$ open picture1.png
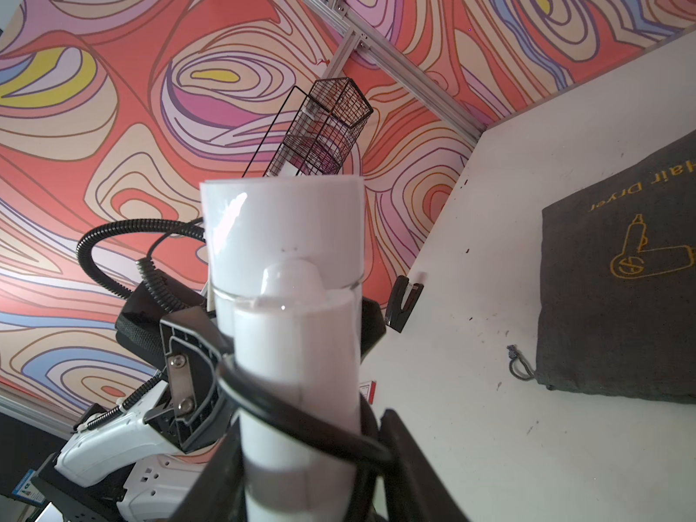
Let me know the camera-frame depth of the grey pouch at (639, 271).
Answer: Depth: 31.0 centimeters.
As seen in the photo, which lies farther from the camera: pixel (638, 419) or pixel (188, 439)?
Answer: That would be pixel (638, 419).
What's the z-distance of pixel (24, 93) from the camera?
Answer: Approximately 51.3 centimeters.
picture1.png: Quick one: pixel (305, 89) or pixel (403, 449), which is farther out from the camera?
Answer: The farther one is pixel (305, 89).
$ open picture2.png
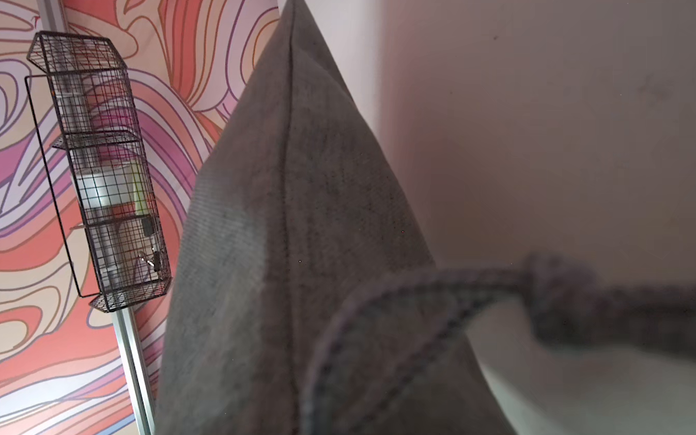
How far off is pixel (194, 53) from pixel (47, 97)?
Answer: I get 25.7 centimeters.
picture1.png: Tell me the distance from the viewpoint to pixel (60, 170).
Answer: Maybe 53.9 centimeters.
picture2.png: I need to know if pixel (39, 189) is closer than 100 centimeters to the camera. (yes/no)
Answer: Yes.
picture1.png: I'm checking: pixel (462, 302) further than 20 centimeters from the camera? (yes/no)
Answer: Yes.
